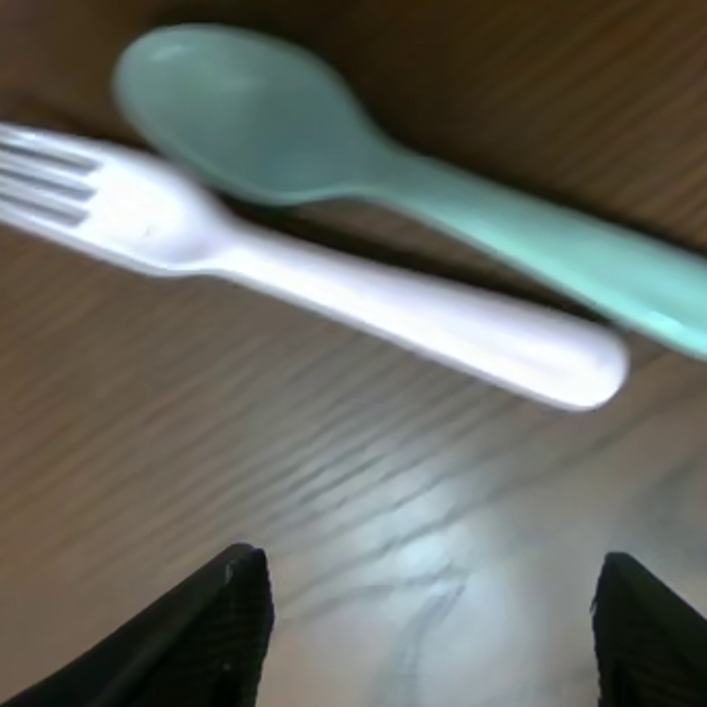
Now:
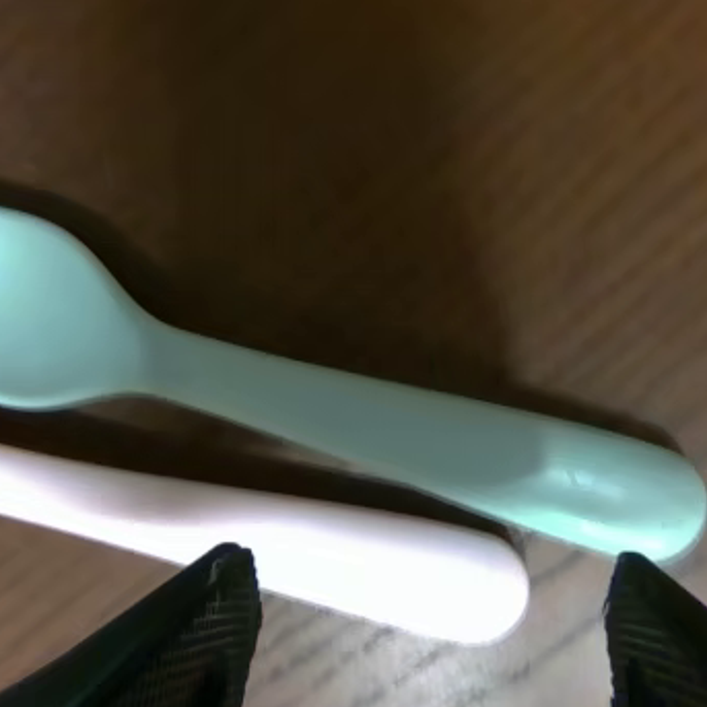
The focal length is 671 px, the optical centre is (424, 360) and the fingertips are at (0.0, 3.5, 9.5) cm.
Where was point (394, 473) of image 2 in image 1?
[541, 273]
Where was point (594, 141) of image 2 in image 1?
out of view
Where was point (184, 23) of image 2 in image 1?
out of view
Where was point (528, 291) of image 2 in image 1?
[654, 143]
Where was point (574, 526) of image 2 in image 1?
[666, 325]
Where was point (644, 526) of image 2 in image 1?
out of view
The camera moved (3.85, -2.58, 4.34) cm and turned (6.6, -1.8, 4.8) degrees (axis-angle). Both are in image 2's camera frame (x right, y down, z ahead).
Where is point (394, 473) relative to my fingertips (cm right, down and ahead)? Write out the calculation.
In image 1: (541, 273)
Lens distortion: small
With the camera's turn undone = (541, 273) rotated by (-6.6, 1.8, -4.8) degrees = (557, 340)
Shift in x = 557 - 394 = 163 px
Pixels from centre = 557 - 424 = 133 px
Depth = (focal length × move right - pixels from centre × move ahead) / shift = (671 × 3.85 - 133 × 4.34) / 163 = (2583.35 - 577.22) / 163 = 2006.13 / 163 = 12.3 cm
Right of the camera = (x - centre x) × depth / focal length = (394 - 424) × 12.3 / 671 = -0.5 cm
Down from the camera = (y - centre y) × depth / focal length = (473 - 360) × 12.3 / 671 = 2.1 cm
From the fingertips = (right, down, depth) - fingertips = (-0.5, 2.1, 12.3) - (0.0, 3.5, 9.5) = (-0.5, -1.4, 2.8) cm
Between the fingers? no
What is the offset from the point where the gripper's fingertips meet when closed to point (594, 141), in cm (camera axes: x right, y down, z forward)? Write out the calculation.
In image 1: out of view, so can't triangulate
Depth by eye ≈ 11.8 cm
Right of the camera = (x - centre x) × depth / focal length = (594 - 424) × 11.8 / 671 = 3.0 cm
Down from the camera = (y - centre y) × depth / focal length = (141 - 360) × 11.8 / 671 = -3.9 cm
From the fingertips = (right, down, depth) - fingertips = (3.0, -3.9, 11.8) - (0.0, 3.5, 9.5) = (3.0, -7.4, 2.3) cm
Between the fingers? no
